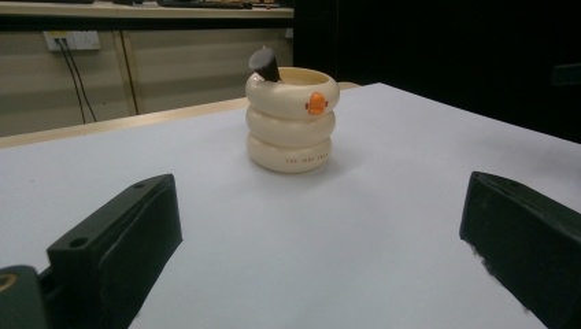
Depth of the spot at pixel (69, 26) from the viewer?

866 mm

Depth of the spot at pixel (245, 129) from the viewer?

432 mm

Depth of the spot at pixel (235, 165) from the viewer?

343 mm

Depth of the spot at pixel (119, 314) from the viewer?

65 mm

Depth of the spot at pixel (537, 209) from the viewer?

67 mm

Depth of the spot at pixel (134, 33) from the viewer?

1329 mm

